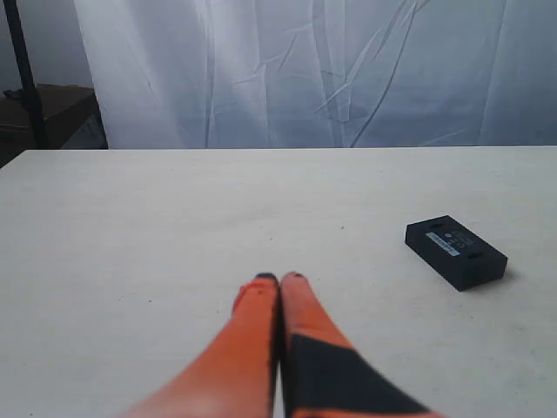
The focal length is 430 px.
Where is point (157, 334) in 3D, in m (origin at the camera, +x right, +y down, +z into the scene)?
(-0.101, 0.123, 0.365)

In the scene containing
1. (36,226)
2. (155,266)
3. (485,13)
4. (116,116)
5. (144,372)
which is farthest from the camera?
(116,116)

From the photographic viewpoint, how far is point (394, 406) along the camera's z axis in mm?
63

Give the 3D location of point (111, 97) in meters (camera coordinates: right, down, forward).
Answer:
(-0.304, -0.169, 0.794)

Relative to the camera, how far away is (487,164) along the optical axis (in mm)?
653

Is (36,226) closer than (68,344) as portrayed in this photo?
No

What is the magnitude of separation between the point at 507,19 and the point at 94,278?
742 millimetres

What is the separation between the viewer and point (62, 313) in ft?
1.276

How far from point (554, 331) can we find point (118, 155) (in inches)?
24.46

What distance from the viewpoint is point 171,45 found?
0.755 m

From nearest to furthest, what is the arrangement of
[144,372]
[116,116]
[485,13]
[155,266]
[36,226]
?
[144,372], [155,266], [36,226], [485,13], [116,116]

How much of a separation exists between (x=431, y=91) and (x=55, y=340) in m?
0.712

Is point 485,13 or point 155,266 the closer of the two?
point 155,266

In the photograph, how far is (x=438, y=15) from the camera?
73.1cm

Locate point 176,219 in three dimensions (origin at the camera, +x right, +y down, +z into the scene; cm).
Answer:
(-12.3, 3.7, 52.4)

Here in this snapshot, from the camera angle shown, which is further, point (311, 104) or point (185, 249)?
point (311, 104)

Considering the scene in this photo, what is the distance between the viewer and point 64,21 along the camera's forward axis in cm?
84.0

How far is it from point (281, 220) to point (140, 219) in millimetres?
173

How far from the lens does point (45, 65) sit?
2.944 ft

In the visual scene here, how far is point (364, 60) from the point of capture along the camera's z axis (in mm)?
775

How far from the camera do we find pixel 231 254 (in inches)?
18.15

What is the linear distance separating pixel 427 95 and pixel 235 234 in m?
0.505

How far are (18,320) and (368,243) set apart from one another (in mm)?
347
